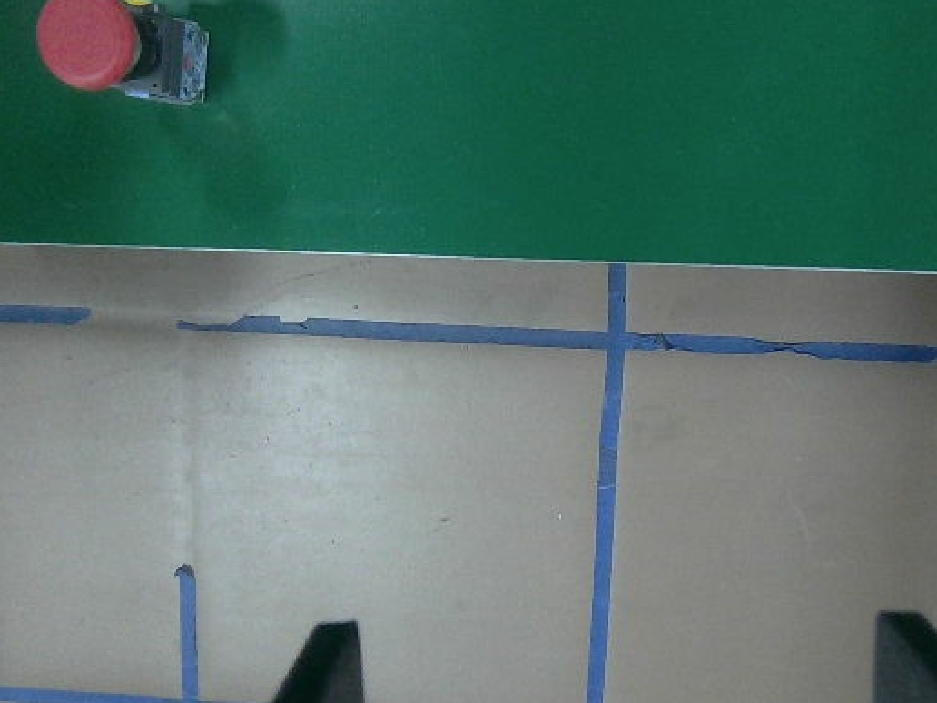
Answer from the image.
How far from the tips of my gripper is the red button at [88, 35] (metres)? Roughly is fine. Digits only.
=> 0.31
